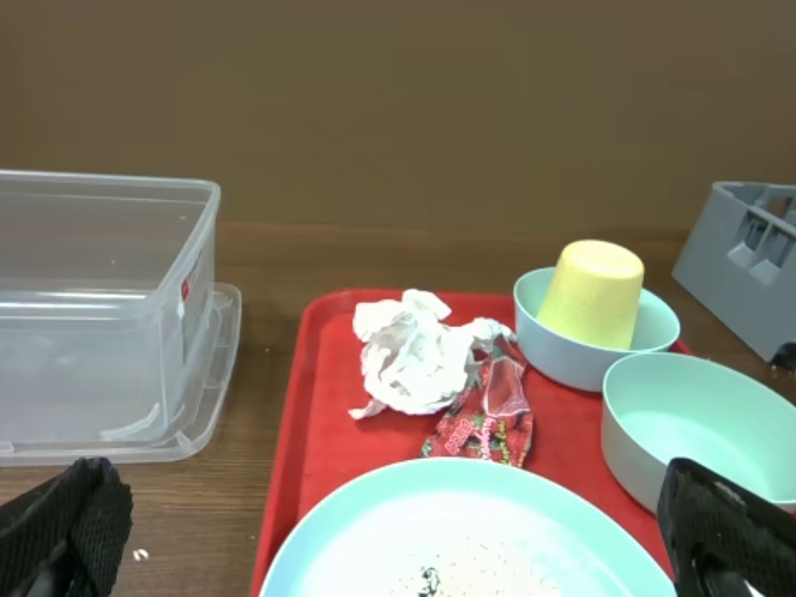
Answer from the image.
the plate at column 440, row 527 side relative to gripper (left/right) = right
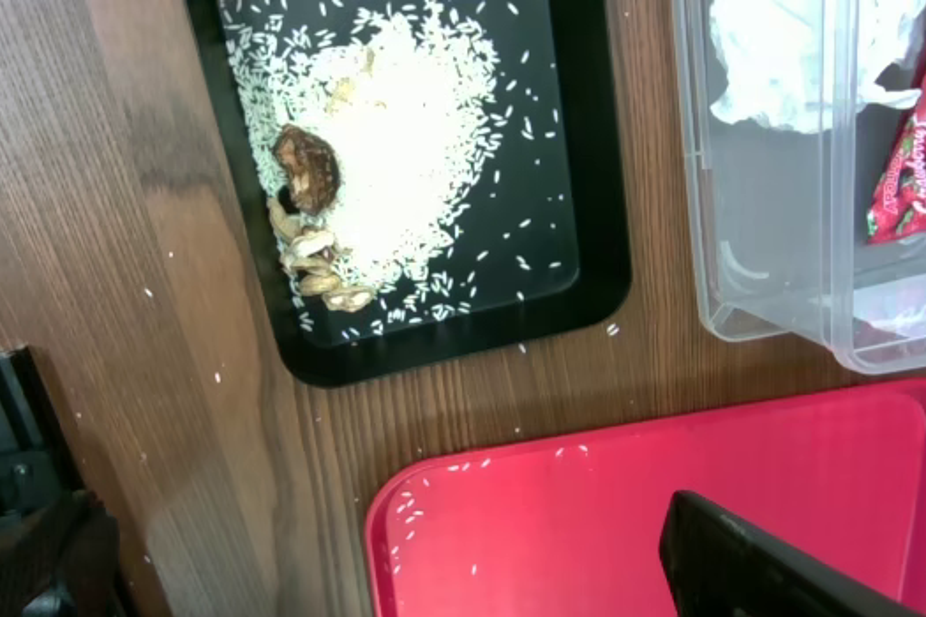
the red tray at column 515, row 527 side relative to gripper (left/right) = right
